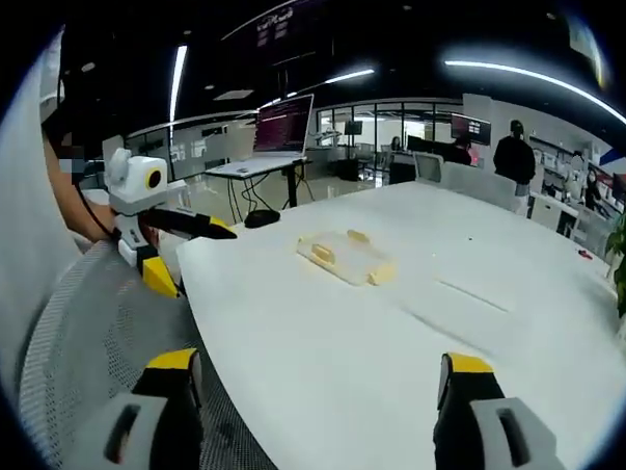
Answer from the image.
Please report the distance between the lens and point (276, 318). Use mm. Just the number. 269
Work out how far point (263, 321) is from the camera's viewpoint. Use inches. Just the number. 10.4
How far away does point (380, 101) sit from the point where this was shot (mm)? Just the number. 4454
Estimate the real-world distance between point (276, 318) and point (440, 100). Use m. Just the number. 5.511
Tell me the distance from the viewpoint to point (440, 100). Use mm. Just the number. 3651
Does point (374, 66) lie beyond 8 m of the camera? no
